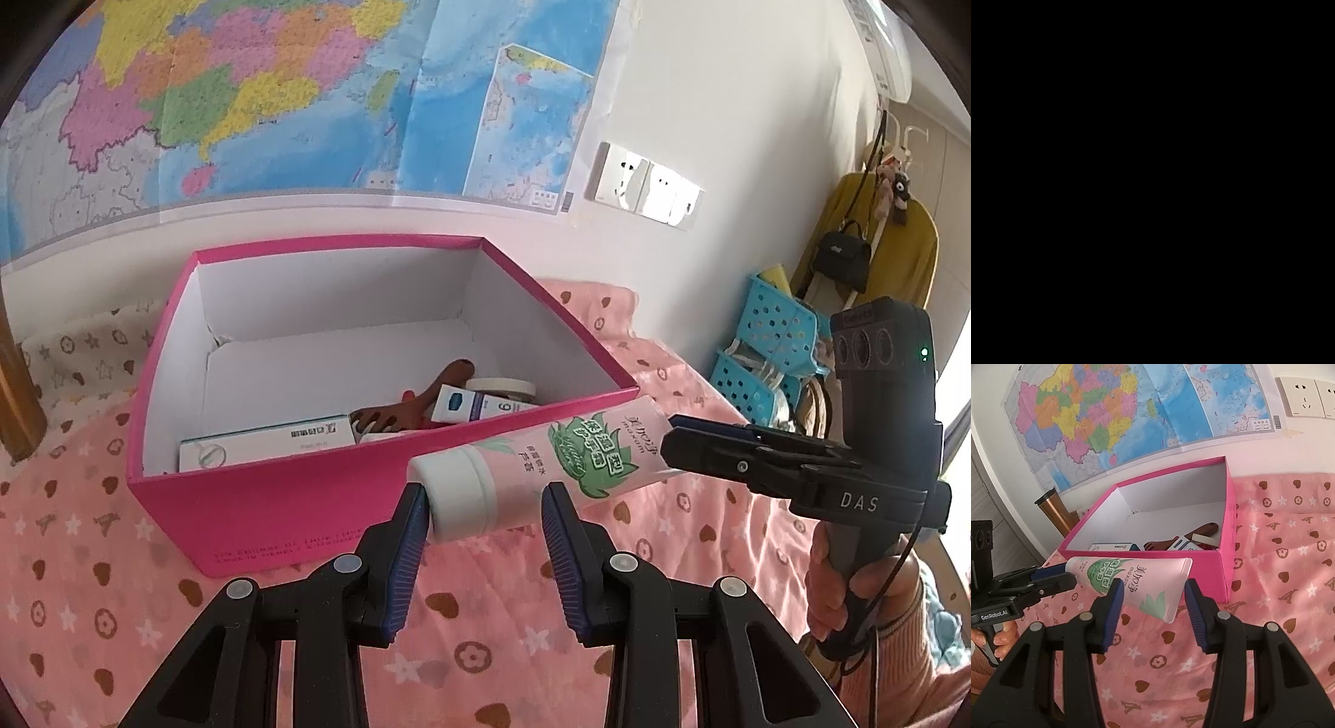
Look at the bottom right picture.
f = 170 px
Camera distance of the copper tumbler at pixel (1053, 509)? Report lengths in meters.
Around 0.492 meters.
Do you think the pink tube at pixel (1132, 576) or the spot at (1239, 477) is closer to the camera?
The pink tube at pixel (1132, 576).
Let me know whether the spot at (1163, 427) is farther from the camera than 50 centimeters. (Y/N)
N.
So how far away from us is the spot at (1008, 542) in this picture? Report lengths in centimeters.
Around 107.6 centimeters.
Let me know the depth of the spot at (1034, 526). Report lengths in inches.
Around 43.8 inches.
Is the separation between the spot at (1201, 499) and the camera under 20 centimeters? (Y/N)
N.
